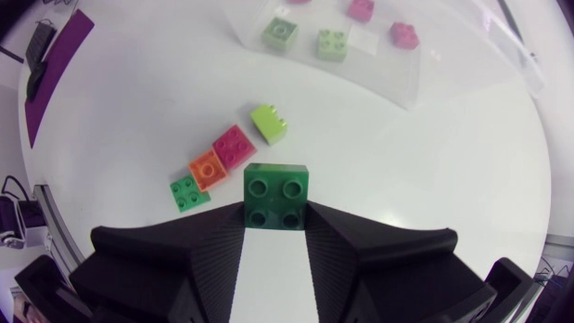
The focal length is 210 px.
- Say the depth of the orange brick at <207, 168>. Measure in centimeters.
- 19 cm
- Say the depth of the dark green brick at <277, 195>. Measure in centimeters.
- 10 cm
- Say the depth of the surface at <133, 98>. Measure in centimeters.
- 22 cm
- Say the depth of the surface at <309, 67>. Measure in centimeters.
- 22 cm
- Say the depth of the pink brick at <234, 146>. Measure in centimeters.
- 19 cm
